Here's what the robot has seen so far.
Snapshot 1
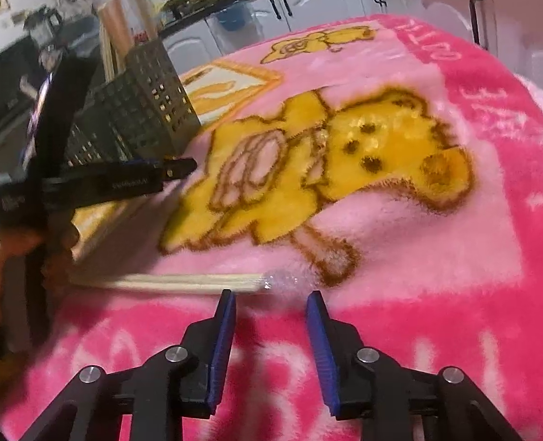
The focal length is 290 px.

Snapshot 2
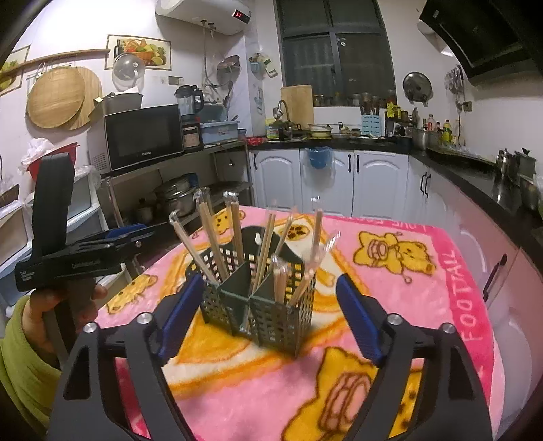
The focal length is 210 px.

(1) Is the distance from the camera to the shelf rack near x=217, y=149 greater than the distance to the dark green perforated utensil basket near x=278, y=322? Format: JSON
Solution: {"result": true}
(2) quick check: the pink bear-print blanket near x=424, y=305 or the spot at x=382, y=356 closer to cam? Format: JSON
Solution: {"result": "spot at x=382, y=356"}
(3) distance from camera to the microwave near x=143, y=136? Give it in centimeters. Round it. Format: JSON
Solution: {"result_cm": 77}
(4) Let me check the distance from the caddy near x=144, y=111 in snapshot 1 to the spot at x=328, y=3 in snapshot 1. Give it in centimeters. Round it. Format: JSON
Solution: {"result_cm": 141}
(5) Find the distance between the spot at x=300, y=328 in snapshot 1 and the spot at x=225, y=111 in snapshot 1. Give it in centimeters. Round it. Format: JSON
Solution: {"result_cm": 28}
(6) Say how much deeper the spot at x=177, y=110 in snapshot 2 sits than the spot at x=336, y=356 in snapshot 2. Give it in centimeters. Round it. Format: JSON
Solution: {"result_cm": 62}
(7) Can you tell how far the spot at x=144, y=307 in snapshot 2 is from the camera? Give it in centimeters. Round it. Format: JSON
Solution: {"result_cm": 35}
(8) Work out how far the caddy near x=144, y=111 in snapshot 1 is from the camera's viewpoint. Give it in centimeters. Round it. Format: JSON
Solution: {"result_cm": 26}
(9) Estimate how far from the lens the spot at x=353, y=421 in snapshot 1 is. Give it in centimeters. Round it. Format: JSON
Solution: {"result_cm": 8}
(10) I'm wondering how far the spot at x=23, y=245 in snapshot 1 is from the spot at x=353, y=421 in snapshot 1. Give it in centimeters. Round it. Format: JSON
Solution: {"result_cm": 20}
